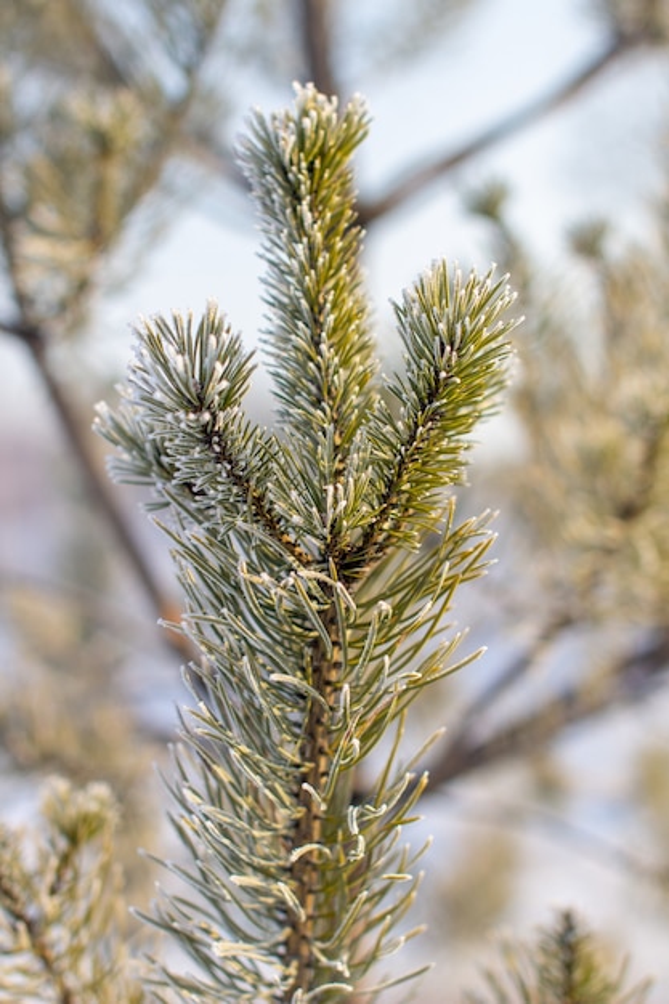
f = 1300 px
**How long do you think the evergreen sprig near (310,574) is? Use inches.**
12.7

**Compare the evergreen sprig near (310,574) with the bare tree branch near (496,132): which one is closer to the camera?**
evergreen sprig

